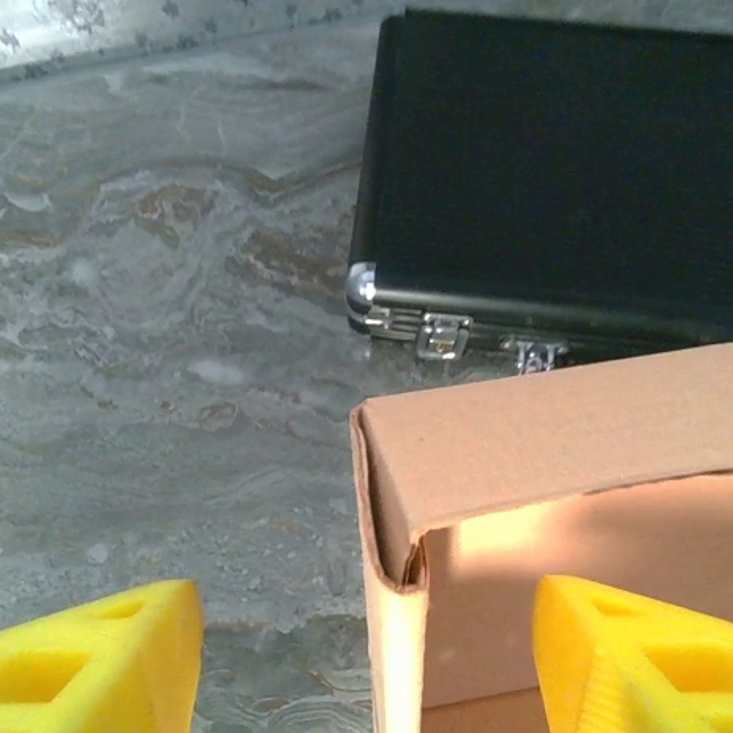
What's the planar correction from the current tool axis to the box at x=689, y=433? Right 4.9 centimetres, then up 2.4 centimetres
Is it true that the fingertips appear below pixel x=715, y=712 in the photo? No
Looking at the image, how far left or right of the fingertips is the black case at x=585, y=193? Right 11.6 centimetres
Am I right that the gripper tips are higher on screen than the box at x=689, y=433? No
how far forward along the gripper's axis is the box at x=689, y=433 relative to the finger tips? 1.2 centimetres
